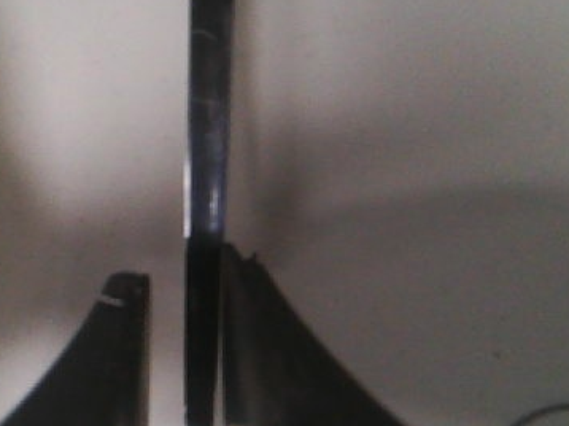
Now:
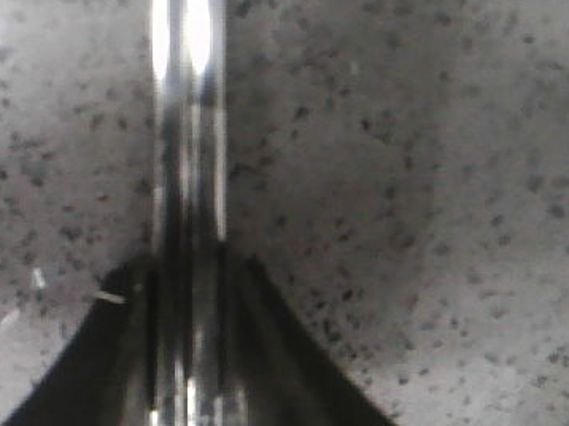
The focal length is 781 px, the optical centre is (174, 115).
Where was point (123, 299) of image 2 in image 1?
on the gripper
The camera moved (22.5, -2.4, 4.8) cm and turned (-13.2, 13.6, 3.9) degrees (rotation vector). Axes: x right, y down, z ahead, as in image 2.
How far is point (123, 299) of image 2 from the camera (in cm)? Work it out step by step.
Same point in image 1: it moves with the camera, so can't triangulate
Depth ≈ 10.3 cm
